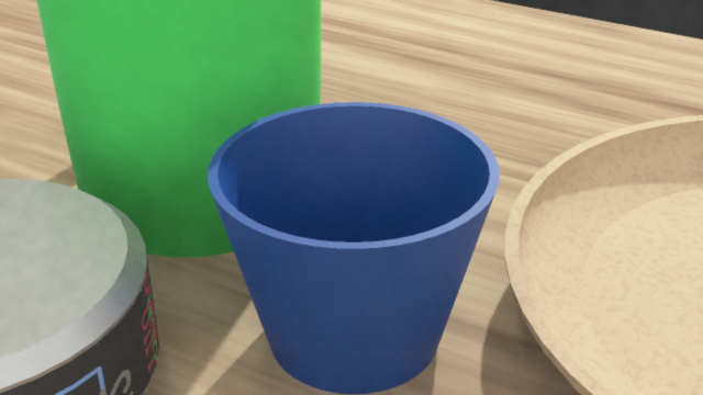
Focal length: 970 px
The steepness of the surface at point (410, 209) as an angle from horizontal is 77 degrees.
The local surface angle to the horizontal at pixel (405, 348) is 77 degrees.
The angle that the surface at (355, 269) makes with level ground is 77 degrees.
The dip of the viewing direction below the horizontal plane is 32 degrees.
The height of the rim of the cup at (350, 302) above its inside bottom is 44 mm.
